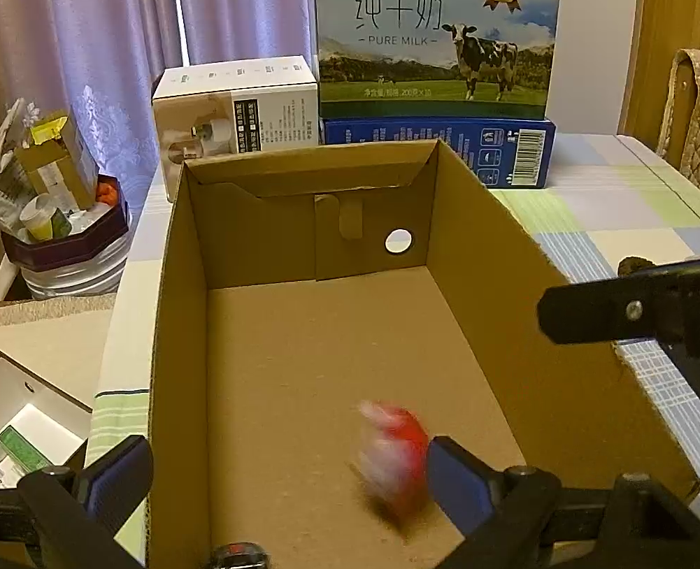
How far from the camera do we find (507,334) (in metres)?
0.341

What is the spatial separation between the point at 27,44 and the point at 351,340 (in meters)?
1.501

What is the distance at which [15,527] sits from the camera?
7.4cm

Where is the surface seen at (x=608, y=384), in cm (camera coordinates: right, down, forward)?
(12.7, 4.6, 22.9)

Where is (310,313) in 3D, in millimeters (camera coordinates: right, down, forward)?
(-34, 24, 439)

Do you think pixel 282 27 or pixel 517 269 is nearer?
pixel 517 269

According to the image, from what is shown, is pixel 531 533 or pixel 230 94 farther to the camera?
pixel 230 94

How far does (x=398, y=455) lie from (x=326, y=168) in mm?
233

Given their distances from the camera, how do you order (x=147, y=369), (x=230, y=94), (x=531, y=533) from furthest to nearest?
(x=230, y=94) → (x=147, y=369) → (x=531, y=533)

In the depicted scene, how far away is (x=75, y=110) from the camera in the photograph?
1417 millimetres

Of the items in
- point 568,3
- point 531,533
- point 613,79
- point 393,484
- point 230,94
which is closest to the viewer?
point 531,533

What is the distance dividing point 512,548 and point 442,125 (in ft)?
1.821

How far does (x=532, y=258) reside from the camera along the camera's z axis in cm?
29.8

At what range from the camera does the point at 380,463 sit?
27.7 cm

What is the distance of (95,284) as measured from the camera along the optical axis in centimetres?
101.4

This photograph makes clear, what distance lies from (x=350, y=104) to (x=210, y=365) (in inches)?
12.73

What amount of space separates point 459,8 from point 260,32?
3.558 ft

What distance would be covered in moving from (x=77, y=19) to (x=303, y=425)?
1.483m

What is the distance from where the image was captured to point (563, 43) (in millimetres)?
949

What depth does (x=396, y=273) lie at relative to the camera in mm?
482

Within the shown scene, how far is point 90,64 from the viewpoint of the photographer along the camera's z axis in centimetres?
135.2

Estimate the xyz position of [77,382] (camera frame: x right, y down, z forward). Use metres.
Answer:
(-0.411, 0.146, 0.706)

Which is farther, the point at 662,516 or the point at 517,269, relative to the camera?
the point at 517,269
